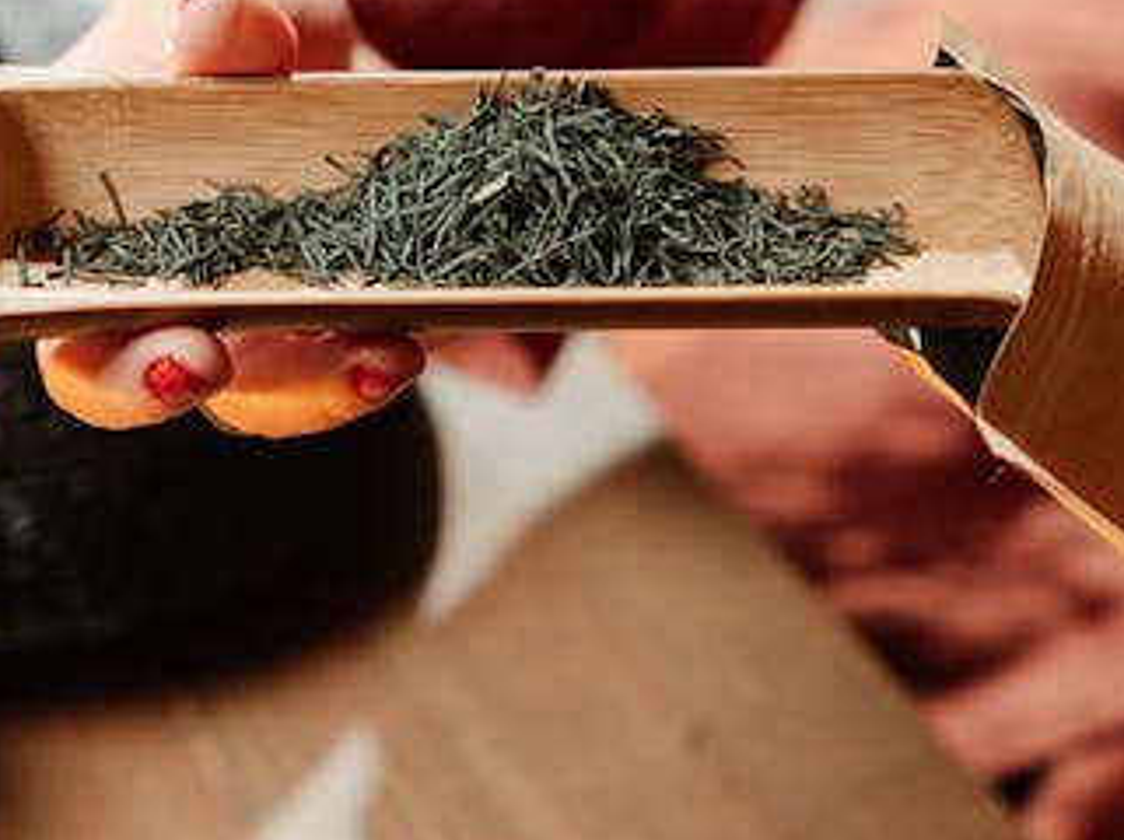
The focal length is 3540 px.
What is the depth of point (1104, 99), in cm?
77.9
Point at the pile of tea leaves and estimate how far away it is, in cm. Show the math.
Location: (491, 215)
Opposite edges: (15, 236), (898, 208)
Size in the image = sqrt((898 - 15)^2 + (236 - 208)^2) = 883 px
True size: about 14.0 cm
Depth = focal length * true size / size in the image = 3540 * 14.0 / 883 = 56.1 cm
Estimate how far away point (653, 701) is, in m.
0.675
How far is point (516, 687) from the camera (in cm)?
67.7
